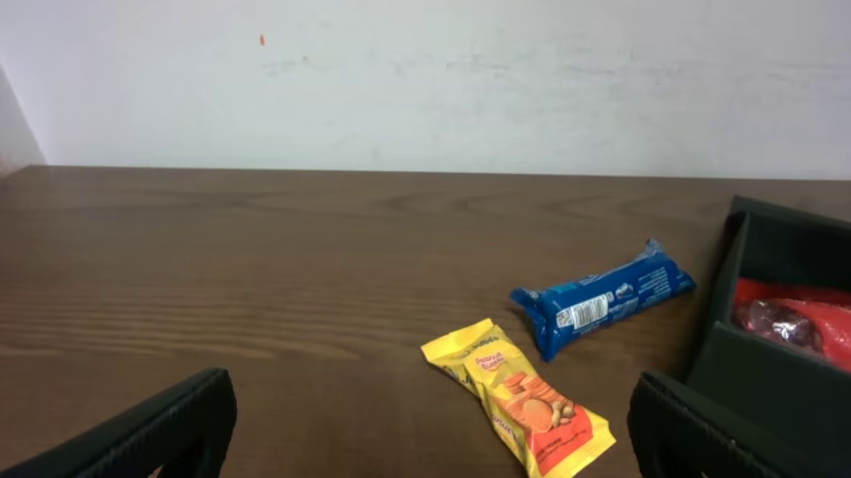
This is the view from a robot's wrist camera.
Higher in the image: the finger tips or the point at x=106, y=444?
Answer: The finger tips.
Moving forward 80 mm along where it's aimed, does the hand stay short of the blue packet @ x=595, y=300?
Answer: Yes.
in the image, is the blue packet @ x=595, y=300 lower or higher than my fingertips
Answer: Higher.
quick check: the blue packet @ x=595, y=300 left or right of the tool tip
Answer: Right.
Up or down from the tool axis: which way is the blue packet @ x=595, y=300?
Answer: Down.
